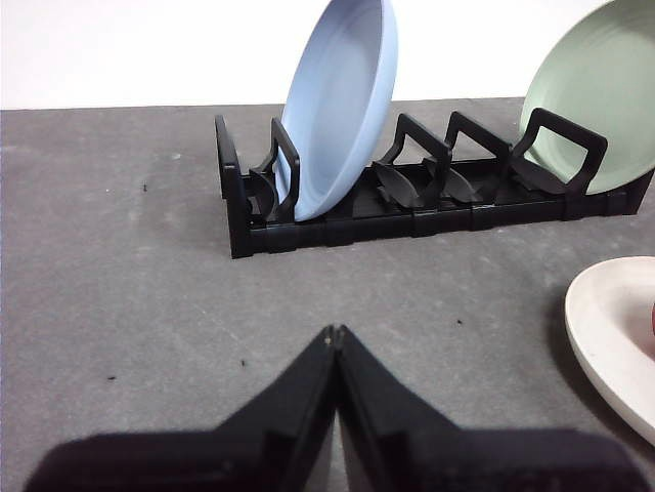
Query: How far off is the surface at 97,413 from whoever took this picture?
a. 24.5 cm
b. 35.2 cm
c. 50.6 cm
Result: a
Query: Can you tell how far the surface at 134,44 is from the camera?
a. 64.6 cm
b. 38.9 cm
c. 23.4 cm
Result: a
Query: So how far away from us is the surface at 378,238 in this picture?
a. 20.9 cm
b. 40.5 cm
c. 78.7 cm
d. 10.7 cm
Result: b
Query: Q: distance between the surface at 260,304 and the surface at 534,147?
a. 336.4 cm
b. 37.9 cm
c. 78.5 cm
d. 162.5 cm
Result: b
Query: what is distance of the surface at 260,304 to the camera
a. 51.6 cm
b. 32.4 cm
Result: b
